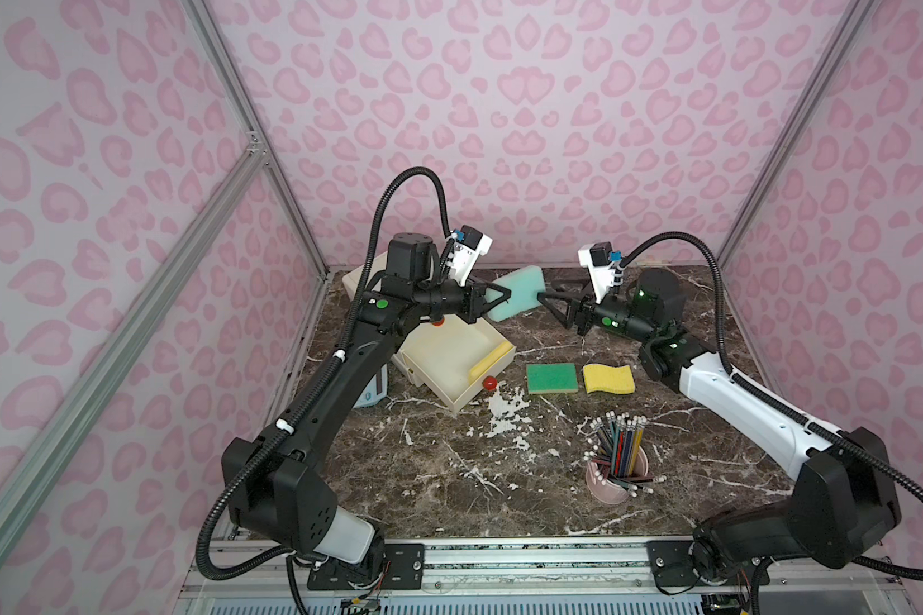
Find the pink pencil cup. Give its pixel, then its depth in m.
(603, 492), 0.825 m
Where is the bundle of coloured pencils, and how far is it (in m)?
(614, 442), 0.777 m
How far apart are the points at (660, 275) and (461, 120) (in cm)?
59.4
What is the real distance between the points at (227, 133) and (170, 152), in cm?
17.6
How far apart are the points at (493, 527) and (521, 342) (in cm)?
43.1
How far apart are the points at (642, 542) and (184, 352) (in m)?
0.912
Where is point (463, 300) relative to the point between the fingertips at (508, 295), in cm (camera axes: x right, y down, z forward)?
-7.2, 0.8, -7.3
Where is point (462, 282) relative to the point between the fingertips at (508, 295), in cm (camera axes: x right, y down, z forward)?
-7.3, -2.0, -7.7
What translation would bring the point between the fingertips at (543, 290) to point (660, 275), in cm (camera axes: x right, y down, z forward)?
15.9, -1.8, -12.7
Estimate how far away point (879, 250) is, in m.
0.767
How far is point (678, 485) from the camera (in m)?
0.839
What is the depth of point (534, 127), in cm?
96.1
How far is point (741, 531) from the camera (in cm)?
58.8
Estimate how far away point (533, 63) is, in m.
0.863
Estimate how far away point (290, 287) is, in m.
1.131
